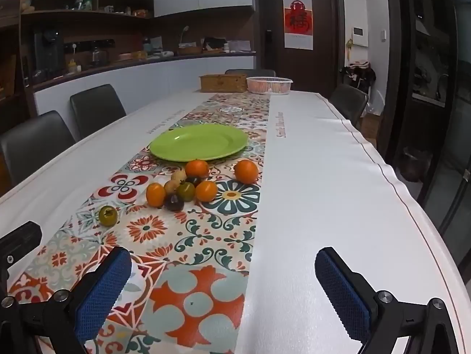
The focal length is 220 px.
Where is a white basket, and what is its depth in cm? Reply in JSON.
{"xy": [265, 86], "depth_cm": 110.0}
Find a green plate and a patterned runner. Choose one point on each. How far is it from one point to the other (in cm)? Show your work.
Green plate: pixel (206, 142), depth ≈ 52.7 cm
Patterned runner: pixel (164, 345), depth ≈ 15.2 cm
Gap across the image ≈ 23.6 cm
Depth gap = 52.7 - 15.2 = 37.5 cm
Straight-line distance = √(gap across the image² + depth gap²) = √(23.6² + 37.5²) = 44.3 cm
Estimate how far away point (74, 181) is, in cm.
41.0
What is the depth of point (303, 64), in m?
2.214
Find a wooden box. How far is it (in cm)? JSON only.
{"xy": [219, 82], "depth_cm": 118.4}
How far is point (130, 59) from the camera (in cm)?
181.2
